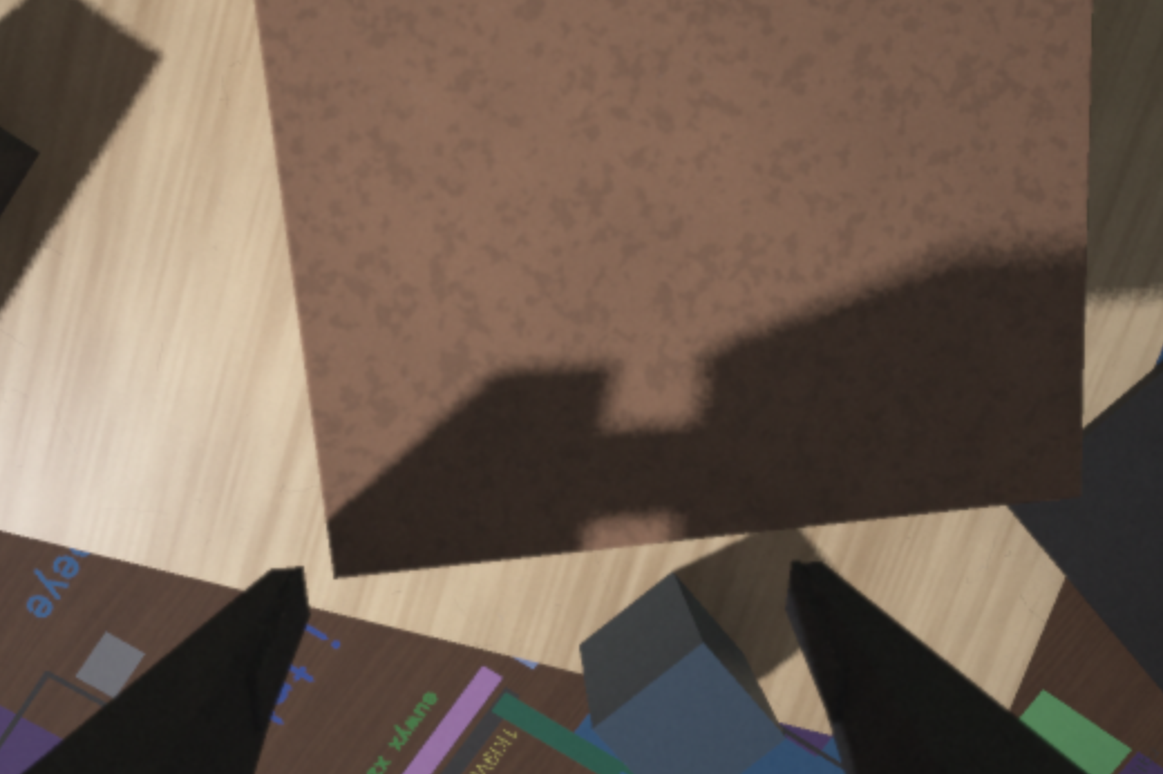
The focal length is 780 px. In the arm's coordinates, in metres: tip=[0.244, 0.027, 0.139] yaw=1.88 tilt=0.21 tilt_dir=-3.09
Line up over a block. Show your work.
Block: at (676, 696)
Going straight down, the gripper lands at: (532, 441)
Error right in the picture: about 0.041 m
Error up in the picture: about -0.066 m
Picture right, in the arm's axes = (cos(yaw), sin(yaw)) = (cos(1.88), sin(1.88)) = (-0.304, 0.953)
Picture up, in the arm's axes = (-sin(yaw), cos(yaw)) = (-0.953, -0.304)
Move = error right * picture right + error up * picture up = 0.041 * (-0.304, 0.953) + (-0.066) * (-0.953, -0.304) = (0.050, 0.059) m
New position = tip + move = (0.244, 0.027) + (0.050, 0.059) = (0.294, 0.086) m
Length of the move = sqrt(0.050^2 + 0.059^2) = 0.077 m
Lined up already (within 0.02 m)? 0.077 >= 0.02, so no
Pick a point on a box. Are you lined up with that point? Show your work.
Box: at (674, 137)
Going straight down, the gripper lands at: (532, 441)
Error right in the picture: about 0.027 m
Error up in the picture: about 0.096 m
Picture right, in the arm's axes = (cos(yaw), sin(yaw)) = (cos(1.88), sin(1.88)) = (-0.304, 0.953)
Picture up, in the arm's axes = (-sin(yaw), cos(yaw)) = (-0.953, -0.304)
Move = error right * picture right + error up * picture up = 0.027 * (-0.304, 0.953) + 0.096 * (-0.953, -0.304) = (-0.100, -0.003) m
New position = tip + move = (0.244, 0.027) + (-0.100, -0.003) = (0.144, 0.024) m
Length of the move = sqrt((-0.100)^2 + (-0.003)^2) = 0.100 m
Lined up (within 0.02 m)? 0.100 >= 0.02, so no
